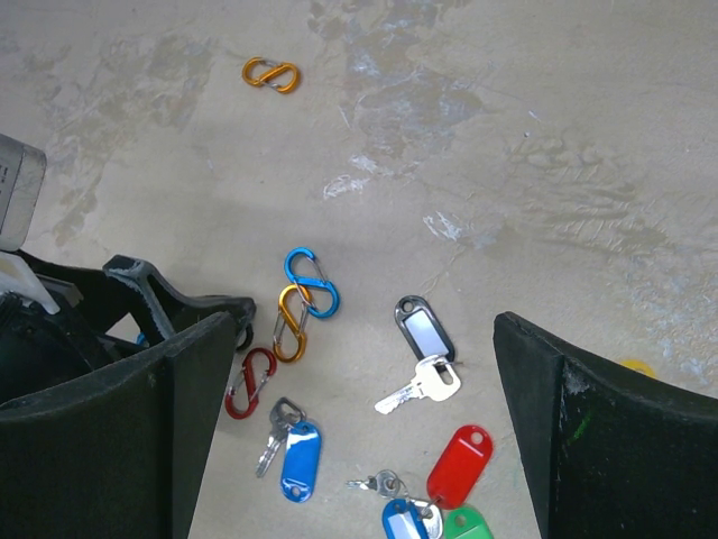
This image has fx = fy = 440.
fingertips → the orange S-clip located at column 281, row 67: 0.254 m
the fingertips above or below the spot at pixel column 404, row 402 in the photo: above
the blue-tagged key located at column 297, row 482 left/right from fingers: left by 0.041 m
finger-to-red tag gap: 0.135 m
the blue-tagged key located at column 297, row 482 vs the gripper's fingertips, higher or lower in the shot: lower
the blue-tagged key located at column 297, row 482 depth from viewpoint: 0.269 m
